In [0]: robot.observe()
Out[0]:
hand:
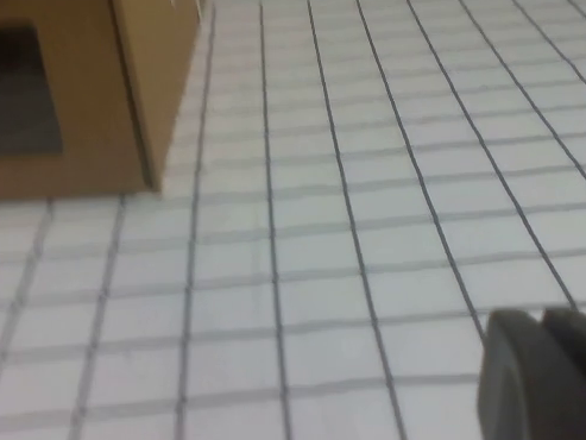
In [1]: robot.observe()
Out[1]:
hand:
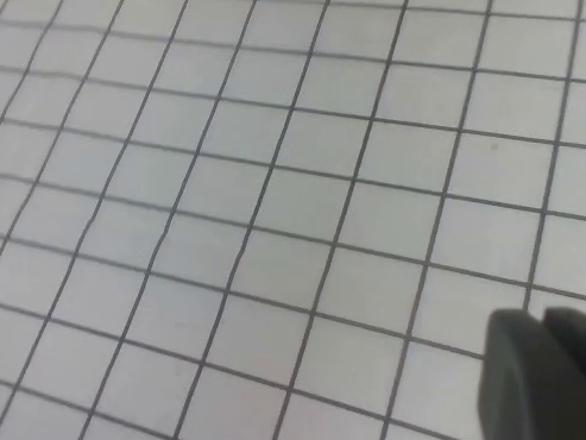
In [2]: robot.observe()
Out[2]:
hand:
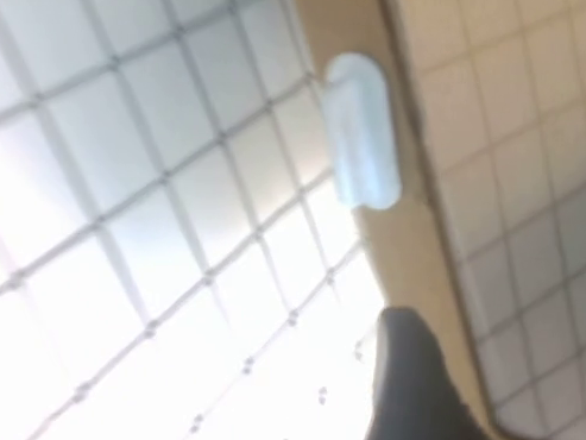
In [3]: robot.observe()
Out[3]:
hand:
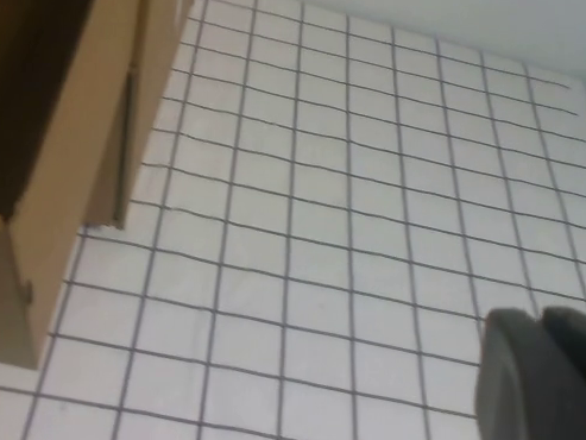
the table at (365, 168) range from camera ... 0.618 meters
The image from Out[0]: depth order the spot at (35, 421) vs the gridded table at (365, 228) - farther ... the gridded table at (365, 228)
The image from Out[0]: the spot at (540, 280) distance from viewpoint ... 0.379 meters
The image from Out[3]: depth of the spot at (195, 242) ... 0.516 meters
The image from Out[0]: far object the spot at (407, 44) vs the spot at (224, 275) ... the spot at (407, 44)
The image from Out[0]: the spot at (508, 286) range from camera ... 0.376 meters
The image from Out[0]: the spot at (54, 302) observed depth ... 0.392 meters
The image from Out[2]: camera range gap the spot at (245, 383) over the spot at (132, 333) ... 0.052 meters
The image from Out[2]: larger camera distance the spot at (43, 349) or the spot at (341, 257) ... the spot at (341, 257)
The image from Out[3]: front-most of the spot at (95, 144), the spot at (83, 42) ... the spot at (83, 42)
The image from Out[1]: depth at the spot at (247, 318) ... 0.370 meters
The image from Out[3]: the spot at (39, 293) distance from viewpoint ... 0.262 meters
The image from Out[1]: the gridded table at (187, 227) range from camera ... 0.401 meters
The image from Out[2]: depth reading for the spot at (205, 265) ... 0.318 meters
